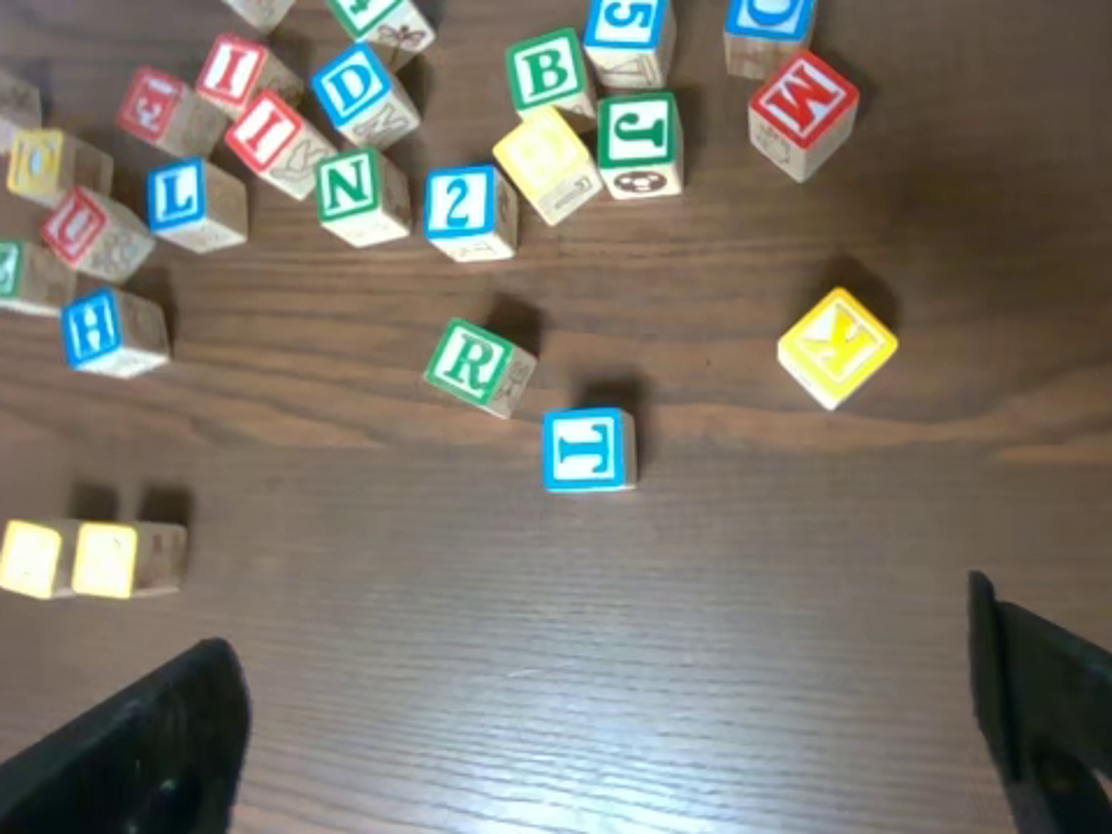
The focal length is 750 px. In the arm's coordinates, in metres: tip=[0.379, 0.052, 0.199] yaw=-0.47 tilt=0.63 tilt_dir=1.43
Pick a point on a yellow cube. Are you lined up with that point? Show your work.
Yellow cube: pixel (35, 554)
Spot straight below the gripper: (712, 589)
Error right in the image ≈ -0.300 m
Error up in the image ≈ 0.009 m
Image right, in the arm's axes = (cos(yaw), sin(yaw)) = (cos(-0.47), sin(-0.47)) = (0.892, -0.453)
Image up, in the arm's axes = (-sin(yaw), cos(yaw)) = (0.453, 0.892)
Move = error right · image right + error up · image up = -0.300 · (0.892, -0.453) + 0.009 · (0.453, 0.892) = (-0.264, 0.144) m
New position = tip + move = (0.379, 0.052) + (-0.264, 0.144) = (0.115, 0.196) m
Length of the move = √((-0.264)² + 0.144²) = 0.301 m
Lined up (within 0.02 m)? 0.301 ≥ 0.02, so no
